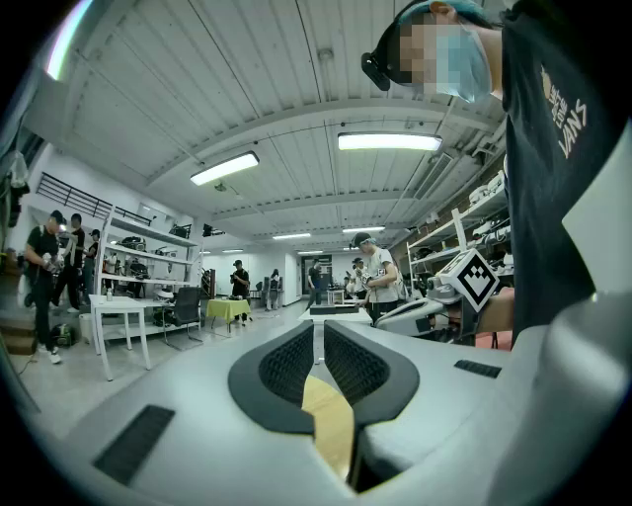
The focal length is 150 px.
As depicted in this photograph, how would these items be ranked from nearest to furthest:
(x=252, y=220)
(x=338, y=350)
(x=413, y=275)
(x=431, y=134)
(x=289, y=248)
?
(x=338, y=350)
(x=431, y=134)
(x=413, y=275)
(x=252, y=220)
(x=289, y=248)

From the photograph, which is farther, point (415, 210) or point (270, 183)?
point (415, 210)

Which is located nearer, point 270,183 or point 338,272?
point 270,183

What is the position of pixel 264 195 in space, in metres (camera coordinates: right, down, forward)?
(-1.202, -1.223, 3.179)

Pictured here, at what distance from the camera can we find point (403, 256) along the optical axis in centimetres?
434.2

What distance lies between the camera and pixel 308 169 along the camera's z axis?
8.121 feet

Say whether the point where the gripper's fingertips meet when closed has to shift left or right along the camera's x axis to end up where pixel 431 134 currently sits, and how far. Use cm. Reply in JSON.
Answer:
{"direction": "right", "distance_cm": 133.4}

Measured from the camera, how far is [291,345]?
7.7 cm

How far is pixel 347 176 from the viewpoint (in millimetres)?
2689

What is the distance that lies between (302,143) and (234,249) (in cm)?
498.5

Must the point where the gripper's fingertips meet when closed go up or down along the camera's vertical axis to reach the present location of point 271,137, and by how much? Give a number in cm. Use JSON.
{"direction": "up", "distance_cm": 160.1}

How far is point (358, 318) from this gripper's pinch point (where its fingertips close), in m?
1.217

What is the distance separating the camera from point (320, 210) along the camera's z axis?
12.868 ft

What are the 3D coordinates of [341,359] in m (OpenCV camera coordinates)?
(0.015, 0.070, 0.081)

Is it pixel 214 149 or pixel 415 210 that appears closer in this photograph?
pixel 214 149

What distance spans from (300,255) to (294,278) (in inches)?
36.02

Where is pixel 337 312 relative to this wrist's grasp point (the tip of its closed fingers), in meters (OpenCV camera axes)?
(0.187, 0.566, 1.261)

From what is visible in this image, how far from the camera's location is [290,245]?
18.312ft

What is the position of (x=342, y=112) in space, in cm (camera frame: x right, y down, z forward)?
(27.7, -151.5, 129.6)

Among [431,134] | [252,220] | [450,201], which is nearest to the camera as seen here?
[431,134]

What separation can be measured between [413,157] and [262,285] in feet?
19.119

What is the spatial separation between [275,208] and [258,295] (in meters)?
3.753

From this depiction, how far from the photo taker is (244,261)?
5553mm

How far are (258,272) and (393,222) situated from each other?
5176 millimetres

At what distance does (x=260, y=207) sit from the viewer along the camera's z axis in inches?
141.46

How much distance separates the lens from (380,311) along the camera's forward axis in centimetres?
142.0

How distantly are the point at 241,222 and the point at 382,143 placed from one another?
4.355 meters
